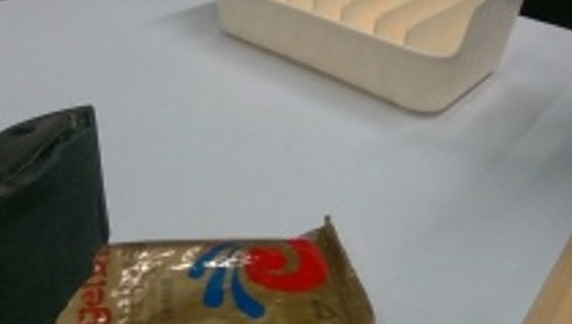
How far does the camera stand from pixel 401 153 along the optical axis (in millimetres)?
370

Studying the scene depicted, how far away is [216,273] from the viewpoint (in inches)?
9.76

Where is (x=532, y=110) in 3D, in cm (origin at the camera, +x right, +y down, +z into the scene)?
(18.4, -3.8, 42.6)

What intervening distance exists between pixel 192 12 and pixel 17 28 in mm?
145

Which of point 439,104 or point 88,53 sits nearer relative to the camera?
point 439,104

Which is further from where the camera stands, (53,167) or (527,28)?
(527,28)

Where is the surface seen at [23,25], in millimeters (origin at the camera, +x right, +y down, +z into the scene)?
(-214, -112, 494)

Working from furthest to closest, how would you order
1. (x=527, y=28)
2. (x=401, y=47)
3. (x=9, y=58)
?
(x=527, y=28), (x=9, y=58), (x=401, y=47)

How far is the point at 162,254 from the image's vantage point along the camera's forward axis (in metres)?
0.256

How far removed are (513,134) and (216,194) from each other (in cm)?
21.0

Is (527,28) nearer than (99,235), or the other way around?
(99,235)

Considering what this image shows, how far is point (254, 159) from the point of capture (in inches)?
14.11

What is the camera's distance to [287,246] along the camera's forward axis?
267mm

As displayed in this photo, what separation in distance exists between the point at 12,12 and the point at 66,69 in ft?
0.416

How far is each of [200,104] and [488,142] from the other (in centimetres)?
19.7

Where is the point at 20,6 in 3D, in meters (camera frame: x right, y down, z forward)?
(-0.233, -0.137, 0.530)

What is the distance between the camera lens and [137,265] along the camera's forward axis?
0.249 meters

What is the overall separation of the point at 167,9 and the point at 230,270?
358mm

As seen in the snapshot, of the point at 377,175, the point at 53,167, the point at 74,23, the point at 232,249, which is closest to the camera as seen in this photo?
the point at 53,167

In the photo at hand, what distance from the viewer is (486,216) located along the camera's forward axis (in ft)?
1.063

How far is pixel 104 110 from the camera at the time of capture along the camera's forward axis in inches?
15.47

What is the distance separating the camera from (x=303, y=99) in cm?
42.2

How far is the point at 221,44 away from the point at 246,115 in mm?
114
